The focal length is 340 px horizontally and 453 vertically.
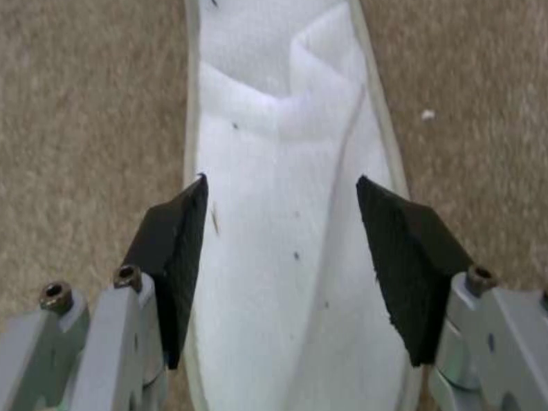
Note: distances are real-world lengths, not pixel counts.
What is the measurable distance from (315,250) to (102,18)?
173 millimetres

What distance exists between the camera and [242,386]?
164 millimetres

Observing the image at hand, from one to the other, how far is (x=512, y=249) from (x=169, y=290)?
0.165 meters

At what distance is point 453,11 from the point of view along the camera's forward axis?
18.3 cm

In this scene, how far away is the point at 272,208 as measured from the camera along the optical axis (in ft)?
0.573

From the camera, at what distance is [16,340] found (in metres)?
0.064

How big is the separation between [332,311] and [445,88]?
0.106 metres

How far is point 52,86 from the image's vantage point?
20.2 centimetres

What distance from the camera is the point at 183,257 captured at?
93 mm

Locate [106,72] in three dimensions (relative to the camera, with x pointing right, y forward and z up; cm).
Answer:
(-10.5, 19.9, 6.2)

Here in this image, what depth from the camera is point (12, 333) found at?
0.066 metres

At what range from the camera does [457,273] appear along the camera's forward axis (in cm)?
8.3

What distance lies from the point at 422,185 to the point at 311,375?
92mm

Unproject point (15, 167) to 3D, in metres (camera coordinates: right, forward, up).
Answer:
(-0.163, 0.196, 0.018)
